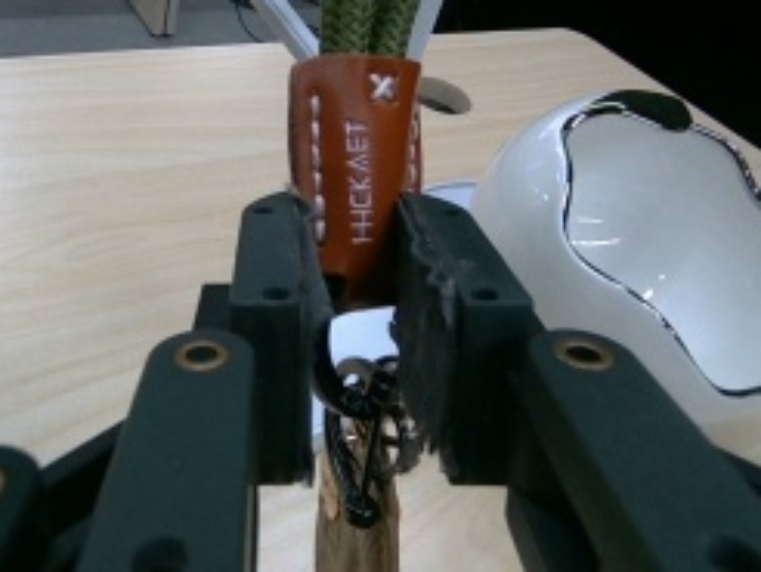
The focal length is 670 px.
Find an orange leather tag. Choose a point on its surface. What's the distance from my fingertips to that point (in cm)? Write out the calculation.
Where the fingertips would meet: pixel (354, 245), depth: about 11.4 cm
Orange leather tag: pixel (354, 171), depth: about 10.7 cm
Forward = object depth - fingertip depth = 10.7 - 11.4 = -0.7 cm
Right of the fingertips: about -0.1 cm
Down from the fingertips: about -1.2 cm
Distance = sqrt(forward^2 + right^2 + down^2) = sqrt((-0.7)^2 + (-0.1)^2 + (-1.2)^2) = 1.4 cm
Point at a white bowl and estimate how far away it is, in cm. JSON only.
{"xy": [663, 248], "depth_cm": 31.4}
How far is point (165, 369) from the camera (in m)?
0.067
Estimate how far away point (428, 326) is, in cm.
8.5
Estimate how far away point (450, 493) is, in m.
0.245
